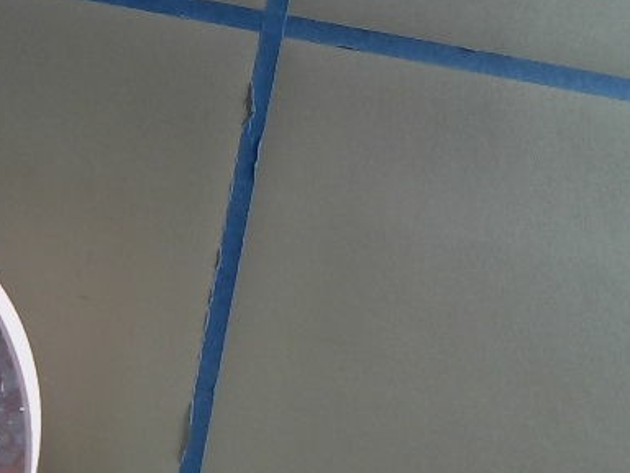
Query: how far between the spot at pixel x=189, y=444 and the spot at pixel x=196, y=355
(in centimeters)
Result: 4.2 centimeters
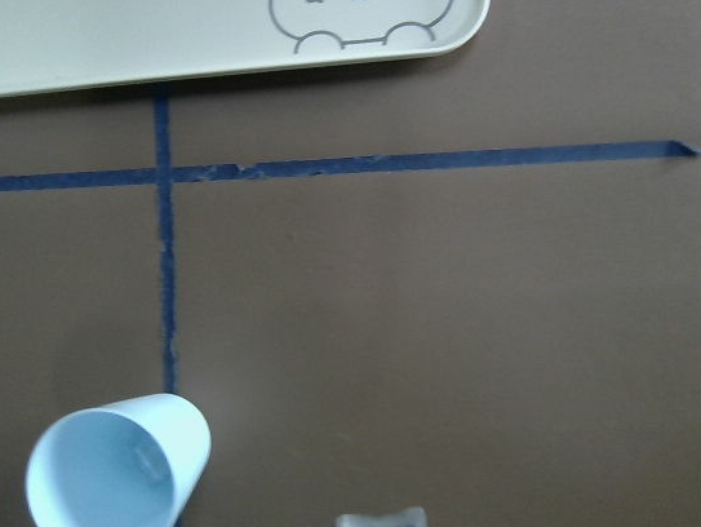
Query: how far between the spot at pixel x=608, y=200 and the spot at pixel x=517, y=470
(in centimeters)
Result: 16.7 centimeters
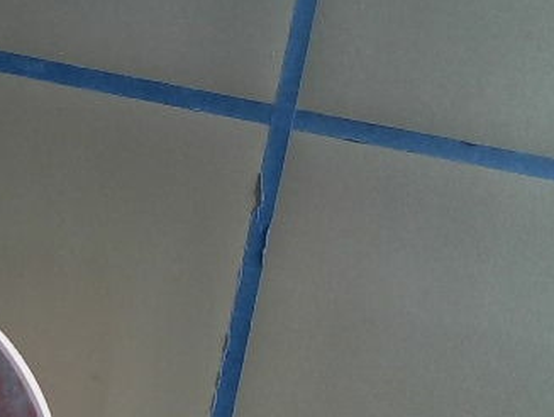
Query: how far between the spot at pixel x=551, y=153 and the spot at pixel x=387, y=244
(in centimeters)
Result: 8.9 centimeters
